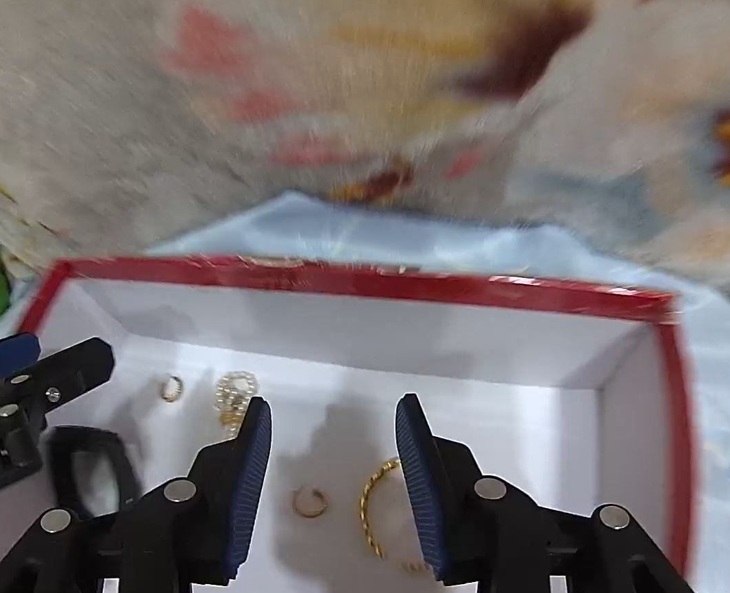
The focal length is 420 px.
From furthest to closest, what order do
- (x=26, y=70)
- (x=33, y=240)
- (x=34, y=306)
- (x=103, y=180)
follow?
1. (x=33, y=240)
2. (x=103, y=180)
3. (x=34, y=306)
4. (x=26, y=70)

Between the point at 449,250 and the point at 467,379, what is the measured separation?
68 millimetres

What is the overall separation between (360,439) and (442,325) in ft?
0.253

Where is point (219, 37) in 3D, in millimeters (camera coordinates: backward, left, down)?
(-132, 53, -98)

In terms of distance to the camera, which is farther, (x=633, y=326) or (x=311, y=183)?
(x=311, y=183)

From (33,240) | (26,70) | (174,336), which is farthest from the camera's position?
(33,240)

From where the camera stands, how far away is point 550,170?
0.546 feet

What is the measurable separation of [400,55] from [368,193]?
0.079 metres

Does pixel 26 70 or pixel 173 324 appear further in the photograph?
pixel 173 324

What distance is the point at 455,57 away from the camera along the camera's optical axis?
0.128 metres

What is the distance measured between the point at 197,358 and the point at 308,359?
0.078 metres

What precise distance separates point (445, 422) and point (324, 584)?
0.102 metres

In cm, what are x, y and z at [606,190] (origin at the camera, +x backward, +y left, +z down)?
(-16.6, -11.0, -4.8)

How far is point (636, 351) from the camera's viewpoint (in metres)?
0.155

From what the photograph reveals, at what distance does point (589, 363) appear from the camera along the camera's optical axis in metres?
0.178

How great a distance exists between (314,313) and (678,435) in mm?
160

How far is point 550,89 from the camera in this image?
130 millimetres

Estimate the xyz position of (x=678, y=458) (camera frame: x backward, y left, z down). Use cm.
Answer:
(-10.6, -10.6, 5.3)

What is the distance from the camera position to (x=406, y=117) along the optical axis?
0.156 meters

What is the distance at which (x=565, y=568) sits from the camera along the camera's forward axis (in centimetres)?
6.4

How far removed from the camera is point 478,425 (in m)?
0.203

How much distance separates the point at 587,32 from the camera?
0.346 ft

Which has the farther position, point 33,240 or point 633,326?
point 33,240
